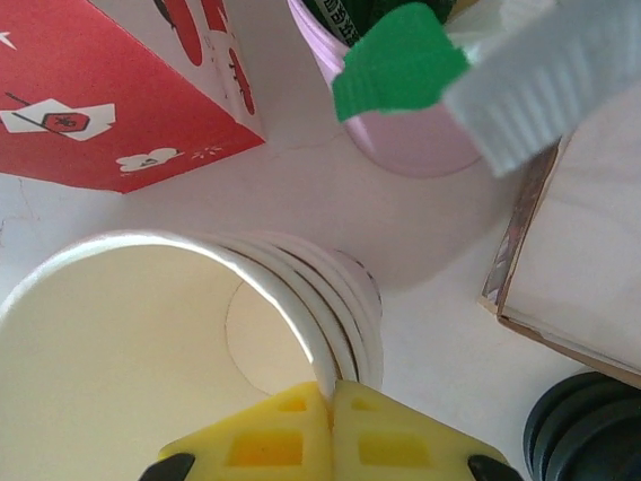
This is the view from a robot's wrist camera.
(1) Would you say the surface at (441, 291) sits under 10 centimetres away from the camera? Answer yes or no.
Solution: No.
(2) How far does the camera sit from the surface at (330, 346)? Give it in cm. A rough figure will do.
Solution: 9
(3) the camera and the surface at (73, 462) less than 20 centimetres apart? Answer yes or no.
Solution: Yes.
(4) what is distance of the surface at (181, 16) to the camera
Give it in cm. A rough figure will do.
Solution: 18
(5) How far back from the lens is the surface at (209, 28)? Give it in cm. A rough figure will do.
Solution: 22
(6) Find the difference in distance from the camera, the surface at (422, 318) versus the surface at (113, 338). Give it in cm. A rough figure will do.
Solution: 13
